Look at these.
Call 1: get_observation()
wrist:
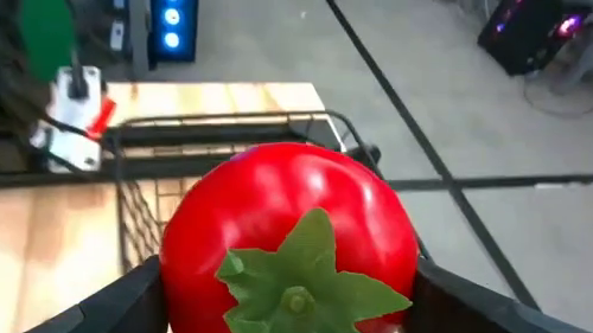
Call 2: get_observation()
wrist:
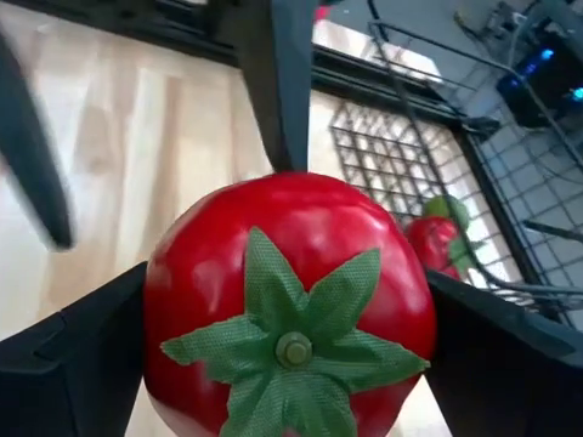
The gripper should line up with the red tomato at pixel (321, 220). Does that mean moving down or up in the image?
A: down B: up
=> B
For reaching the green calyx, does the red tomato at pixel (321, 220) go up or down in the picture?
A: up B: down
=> B
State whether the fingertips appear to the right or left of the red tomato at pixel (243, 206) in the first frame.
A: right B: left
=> A
